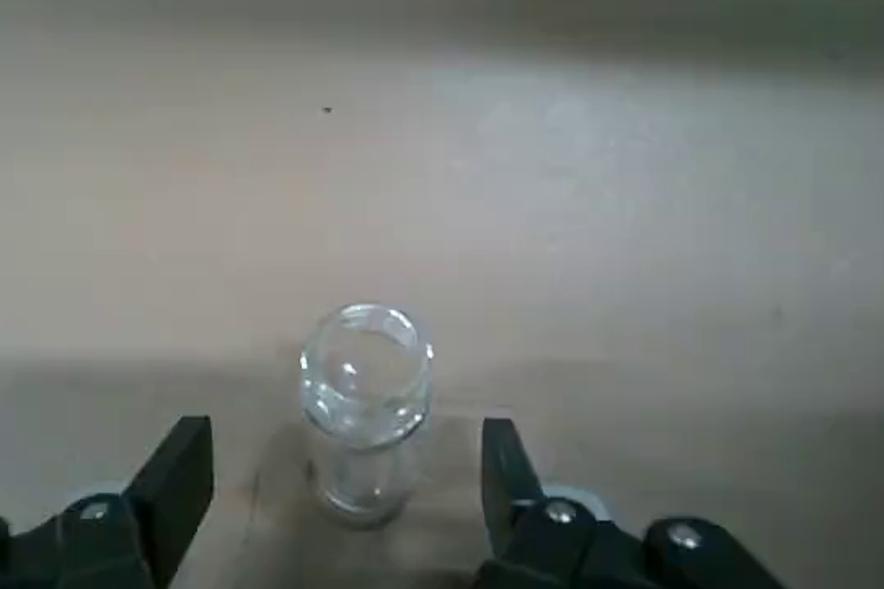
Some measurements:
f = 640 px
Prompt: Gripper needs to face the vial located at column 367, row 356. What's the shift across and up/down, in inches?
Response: Translate 0.2in to the right and 1.3in up.

